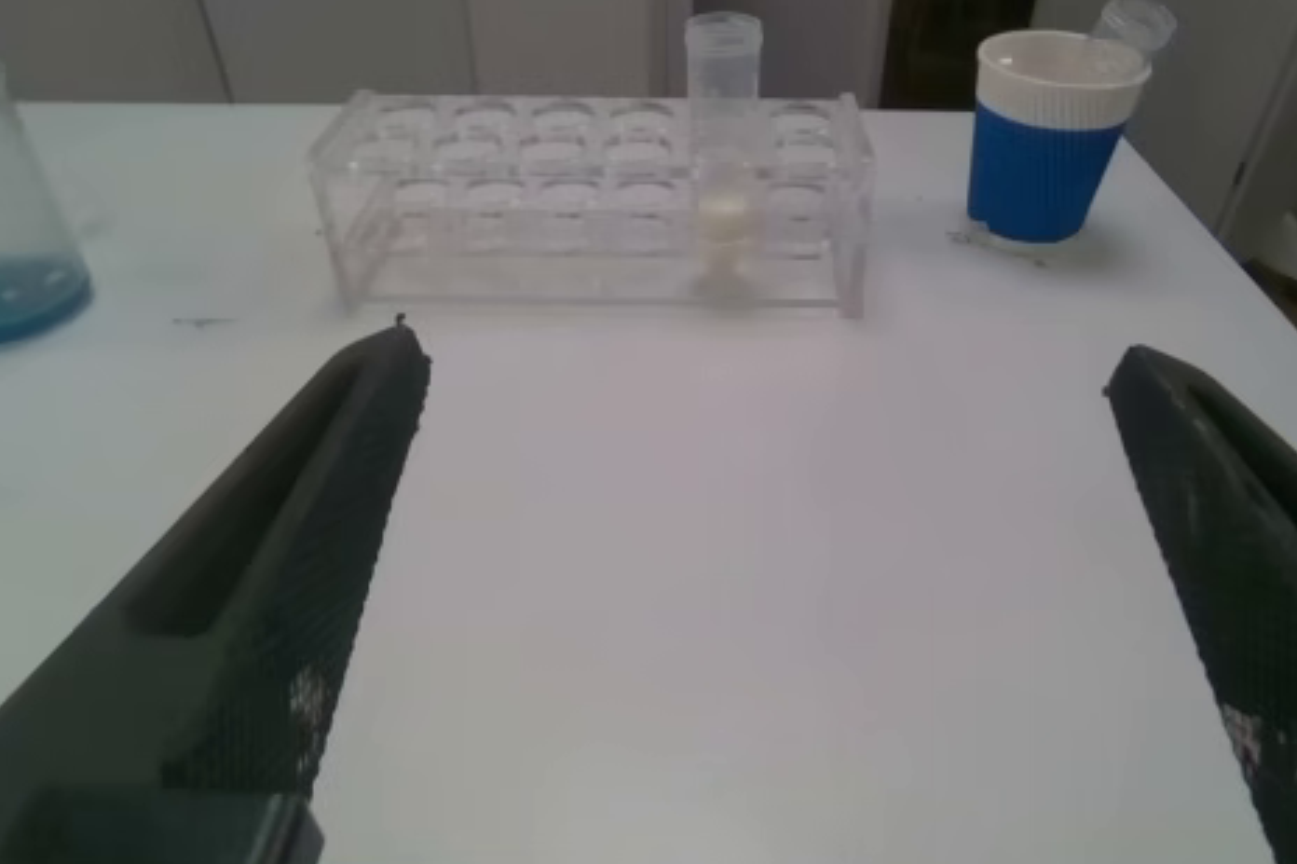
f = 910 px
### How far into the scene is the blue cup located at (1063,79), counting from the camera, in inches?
Roughly 17.2 in.

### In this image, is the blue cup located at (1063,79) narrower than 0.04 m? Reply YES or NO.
NO

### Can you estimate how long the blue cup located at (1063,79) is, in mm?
Roughly 101 mm at its longest.

